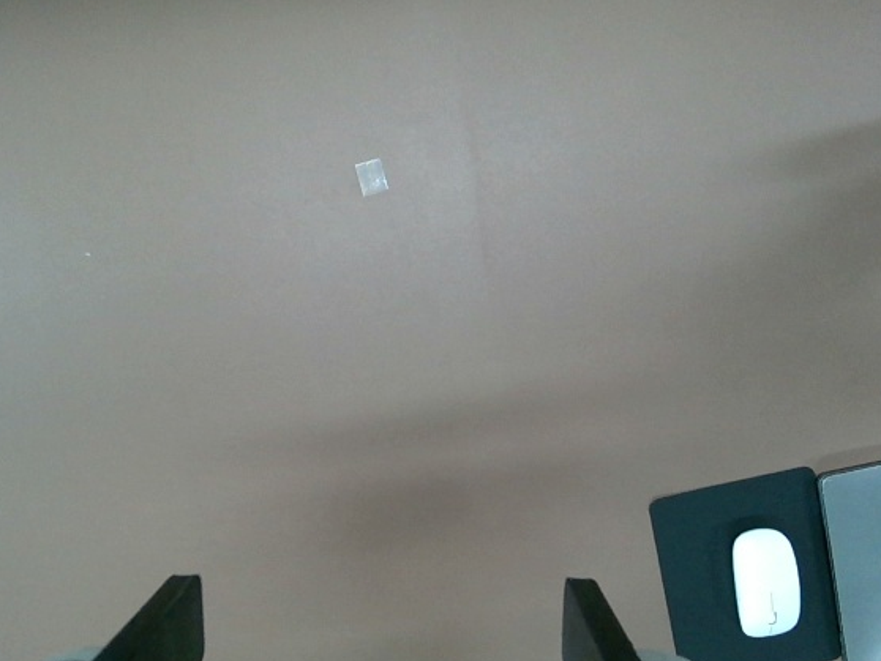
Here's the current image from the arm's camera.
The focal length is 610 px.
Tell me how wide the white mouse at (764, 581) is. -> Approximately 2.5 inches.
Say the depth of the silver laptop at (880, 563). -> Approximately 23.3 inches.
